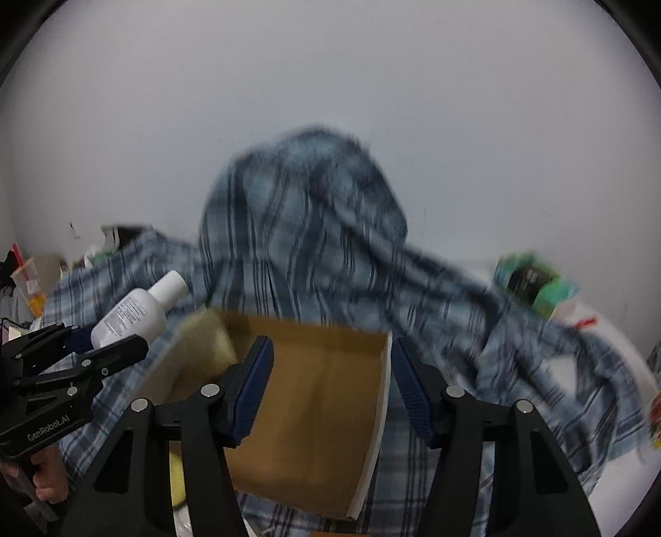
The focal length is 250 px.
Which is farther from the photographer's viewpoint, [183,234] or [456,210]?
[183,234]

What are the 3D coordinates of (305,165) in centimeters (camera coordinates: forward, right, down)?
(24.6, -2.5, -11.4)

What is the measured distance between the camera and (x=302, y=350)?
0.940ft

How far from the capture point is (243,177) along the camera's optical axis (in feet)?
0.85

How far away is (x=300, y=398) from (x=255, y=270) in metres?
0.17

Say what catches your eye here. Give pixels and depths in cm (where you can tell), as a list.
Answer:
- drink cup (29,289)
- green carton (533,281): 27.8 cm
- box (322,393): 23.8 cm
- bottle (132,314): 13.6 cm

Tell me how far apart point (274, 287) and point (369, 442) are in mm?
215

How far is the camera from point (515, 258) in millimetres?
335

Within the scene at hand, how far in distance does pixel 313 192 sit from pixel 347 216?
4.4 cm

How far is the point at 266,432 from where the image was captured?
0.20 meters

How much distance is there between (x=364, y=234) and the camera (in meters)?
0.26

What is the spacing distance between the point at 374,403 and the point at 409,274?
0.14m

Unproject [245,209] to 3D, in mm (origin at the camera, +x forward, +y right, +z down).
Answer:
(278, -98, -77)

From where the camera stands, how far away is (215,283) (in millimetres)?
319

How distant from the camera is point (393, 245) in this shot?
0.26 meters

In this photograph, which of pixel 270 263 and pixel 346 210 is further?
pixel 270 263

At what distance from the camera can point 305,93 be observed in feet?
1.03

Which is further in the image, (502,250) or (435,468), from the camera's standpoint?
(502,250)
